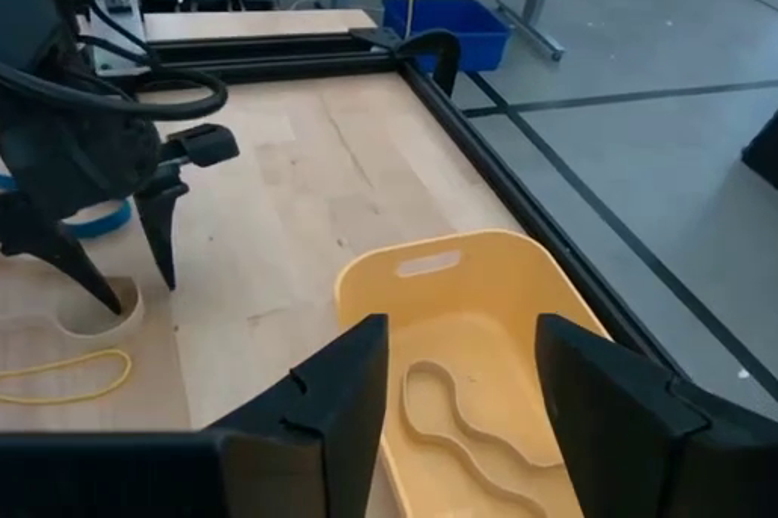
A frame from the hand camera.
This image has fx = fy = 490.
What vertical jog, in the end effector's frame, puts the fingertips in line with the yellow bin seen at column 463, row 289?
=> 0.093 meters down
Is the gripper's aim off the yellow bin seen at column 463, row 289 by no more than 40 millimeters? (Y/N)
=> N
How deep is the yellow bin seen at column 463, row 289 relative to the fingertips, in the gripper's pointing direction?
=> 0.221 meters
